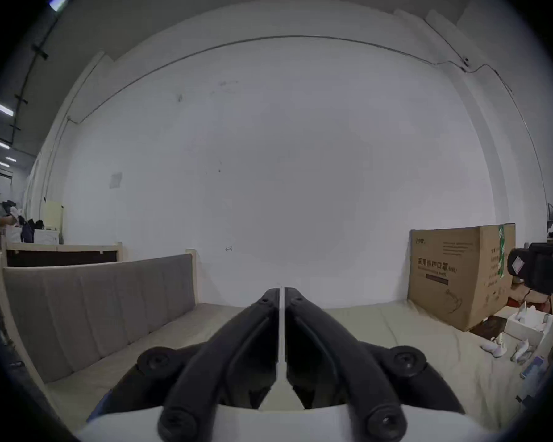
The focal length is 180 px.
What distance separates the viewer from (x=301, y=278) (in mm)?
1076

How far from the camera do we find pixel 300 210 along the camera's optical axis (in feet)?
3.65

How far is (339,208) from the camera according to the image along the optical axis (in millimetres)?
1087

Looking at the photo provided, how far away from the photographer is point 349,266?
105.0 centimetres

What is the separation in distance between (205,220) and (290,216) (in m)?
0.60

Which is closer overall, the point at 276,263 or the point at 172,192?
the point at 276,263

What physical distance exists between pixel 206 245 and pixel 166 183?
2.083ft

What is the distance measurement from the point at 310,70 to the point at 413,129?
3.418 ft

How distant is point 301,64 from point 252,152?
1065 mm

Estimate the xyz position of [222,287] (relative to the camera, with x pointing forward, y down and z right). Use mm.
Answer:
(1123, 458, -370)

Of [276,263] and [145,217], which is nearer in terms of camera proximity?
[276,263]

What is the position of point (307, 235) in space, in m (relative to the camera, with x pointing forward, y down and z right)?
(1.097, 0.090, 0.194)

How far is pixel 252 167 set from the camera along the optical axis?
116.7 cm

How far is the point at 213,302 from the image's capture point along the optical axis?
3.669 feet

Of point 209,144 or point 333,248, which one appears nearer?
point 333,248

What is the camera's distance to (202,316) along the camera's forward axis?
90.1cm

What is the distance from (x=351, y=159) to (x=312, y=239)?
24.29 inches

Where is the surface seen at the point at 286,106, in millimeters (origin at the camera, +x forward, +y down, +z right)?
(1176, -891, 74)

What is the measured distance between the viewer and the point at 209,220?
1.17 metres

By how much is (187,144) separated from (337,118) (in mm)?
1209

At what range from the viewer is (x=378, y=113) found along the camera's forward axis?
1086 millimetres
